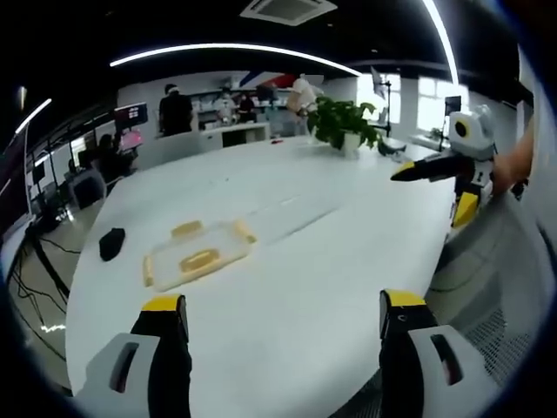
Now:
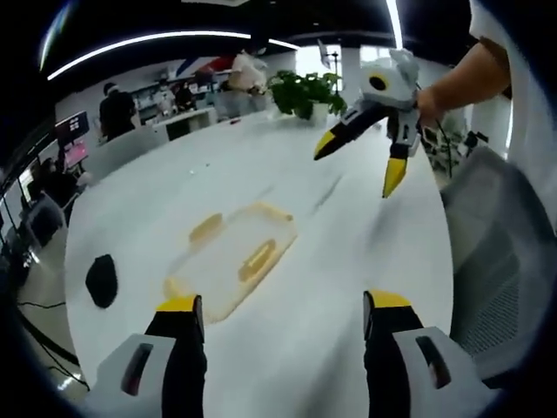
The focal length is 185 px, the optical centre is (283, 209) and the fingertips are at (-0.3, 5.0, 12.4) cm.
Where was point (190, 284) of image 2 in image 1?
[158, 264]
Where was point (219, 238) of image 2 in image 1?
[196, 240]
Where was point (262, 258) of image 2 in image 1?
[201, 260]
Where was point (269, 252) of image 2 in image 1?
[210, 258]
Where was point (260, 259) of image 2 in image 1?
[199, 261]
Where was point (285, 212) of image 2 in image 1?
[249, 233]
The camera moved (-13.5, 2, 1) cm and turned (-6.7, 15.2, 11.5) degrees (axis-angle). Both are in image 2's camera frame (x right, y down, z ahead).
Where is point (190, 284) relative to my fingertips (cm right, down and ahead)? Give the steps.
Match in image 1: (158, 264)
Lens distortion: too large to triangulate
Depth by eye ~ 19.3 cm
Right of the camera ~ -11.4 cm
Down from the camera ~ 9.2 cm
From the fingertips = (right, down, depth) - fingertips = (-11.4, 9.2, 19.3) - (-0.3, 5.0, 12.4) = (-11.1, 4.2, 6.9) cm
Between the fingers? no
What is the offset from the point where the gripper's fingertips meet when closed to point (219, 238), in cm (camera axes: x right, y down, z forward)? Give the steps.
Match in image 1: (196, 240)
Lens distortion: too large to triangulate
Depth by eye ~ 25.6 cm
Right of the camera ~ -9.3 cm
Down from the camera ~ 4.2 cm
From the fingertips = (right, down, depth) - fingertips = (-9.3, 4.2, 25.6) - (-0.3, 5.0, 12.4) = (-9.0, -0.8, 13.2) cm
Between the fingers? no
